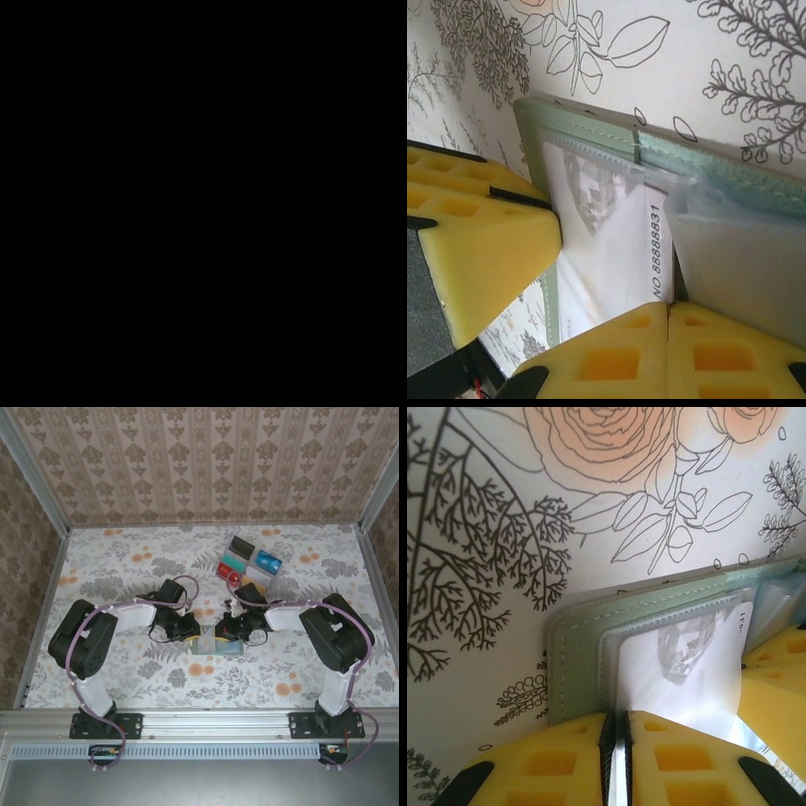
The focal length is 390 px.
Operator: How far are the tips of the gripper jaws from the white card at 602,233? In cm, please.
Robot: 2.8 cm
